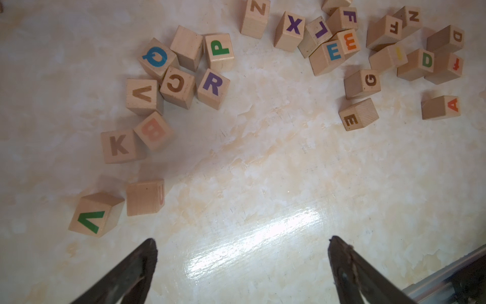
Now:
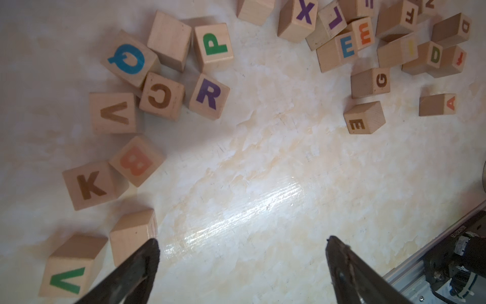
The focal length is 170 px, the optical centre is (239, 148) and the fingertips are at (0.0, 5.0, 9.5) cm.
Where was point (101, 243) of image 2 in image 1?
[119, 200]
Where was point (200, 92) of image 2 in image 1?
[206, 82]
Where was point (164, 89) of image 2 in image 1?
[179, 78]
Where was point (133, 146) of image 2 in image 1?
[152, 118]
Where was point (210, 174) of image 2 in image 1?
[213, 155]
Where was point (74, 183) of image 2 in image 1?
[107, 141]
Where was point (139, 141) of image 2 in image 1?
[157, 116]
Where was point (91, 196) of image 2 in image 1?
[117, 153]
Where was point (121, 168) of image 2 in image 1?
[142, 135]
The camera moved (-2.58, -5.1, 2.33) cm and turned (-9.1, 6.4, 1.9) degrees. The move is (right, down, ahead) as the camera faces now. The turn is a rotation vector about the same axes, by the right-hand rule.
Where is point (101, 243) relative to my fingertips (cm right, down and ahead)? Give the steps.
Same point in image 1: (119, 200)
Lens distortion: small
Corrected for the turn = (119, 200) rotated by (9.1, -6.4, -1.9) degrees = (95, 179)
Shift in y = 179 - 243 = -64 px
Pixels from centre = 179 - 148 = 31 px
Depth = (focal length * move down - pixels from centre * move ahead) / shift = (170 * (-5.1) - 31 * 2.33) / (-64) = (-867 - 72.23) / (-64) = -939.23 / (-64) = 14.7 cm
Right of the camera ~ -11.9 cm
Down from the camera ~ 7.7 cm
Offset = (right, down, depth) - fingertips = (-11.9, 7.7, 14.7) - (0.0, 5.0, 9.5) = (-11.9, 2.7, 5.2) cm
Would closing now pinch that exact spot? no
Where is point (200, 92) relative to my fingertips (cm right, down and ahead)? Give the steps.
Same point in image 1: (206, 82)
Lens distortion: small
Corrected for the turn = (206, 82) rotated by (9.1, -6.4, -1.9) degrees = (179, 48)
Shift in y = 48 - 92 = -44 px
Pixels from centre = 48 - 148 = -100 px
Depth = (focal length * move down - pixels from centre * move ahead) / shift = (170 * (-5.1) - (-100) * 2.33) / (-44) = (-867 - (-233)) / (-44) = -634 / (-44) = 14.4 cm
Right of the camera ~ -3.3 cm
Down from the camera ~ -4.5 cm
Offset = (right, down, depth) - fingertips = (-3.3, -4.5, 14.4) - (0.0, 5.0, 9.5) = (-3.3, -9.5, 4.9) cm
Would closing now pinch that exact spot? no
